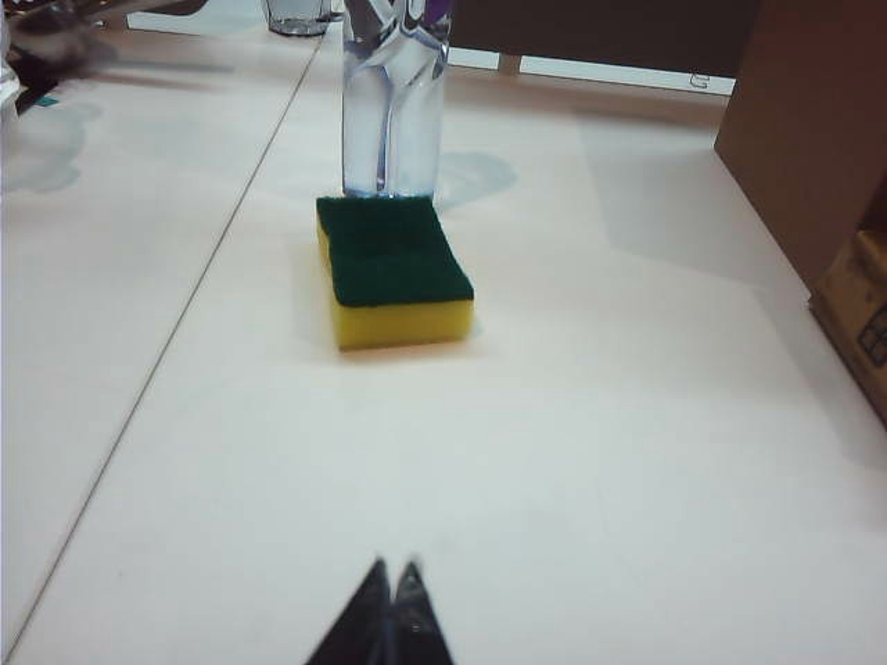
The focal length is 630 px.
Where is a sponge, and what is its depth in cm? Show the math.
Location: (402, 290)
Opposite edges: (332, 274), (456, 263)
Size in pixels = sqrt((456 - 332)^2 + (274 - 263)^2) = 124 px
True size: about 6.6 cm
Depth = focal length * true size / size in pixels = 630 * 6.6 / 124 = 33.5 cm
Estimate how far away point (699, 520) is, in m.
0.261
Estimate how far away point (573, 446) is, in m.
0.284
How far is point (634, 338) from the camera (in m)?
0.350
